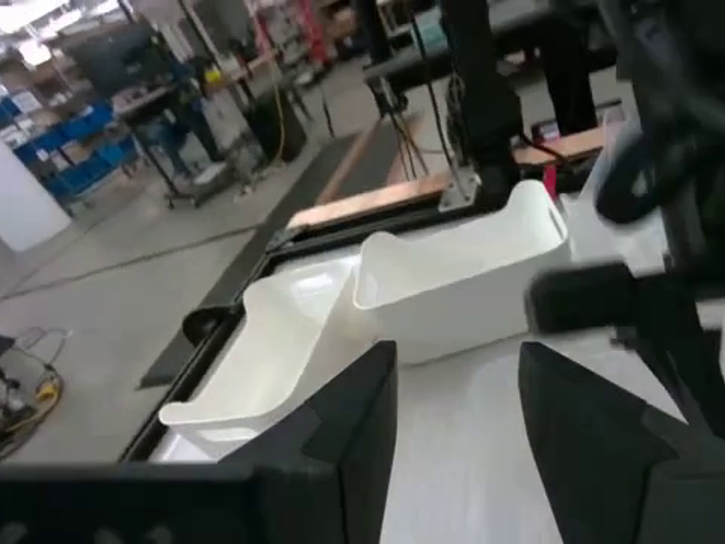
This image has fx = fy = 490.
Prompt: What distance is the spot at pixel <23, 419> from the camera at?
Response: approx. 2.6 m

Prompt: Guess how far the spot at pixel <103, 413> is from the lens.
Response: approx. 2.4 m

Prompt: How far from the camera would you say the spot at pixel <212, 70> is?
Response: approx. 4.6 m

Prompt: Checking: how far is the spot at pixel <252, 377> from my camera right now?
Response: approx. 0.5 m

Prompt: What's the distance to the spot at pixel <154, 150> from the camera position?
Response: approx. 4.7 m

Prompt: In this picture, how far from the camera is the spot at pixel <552, 70>?
Response: approx. 0.9 m

Prompt: Can you tell how far the spot at pixel <200, 191> is from the camera?
Response: approx. 4.8 m

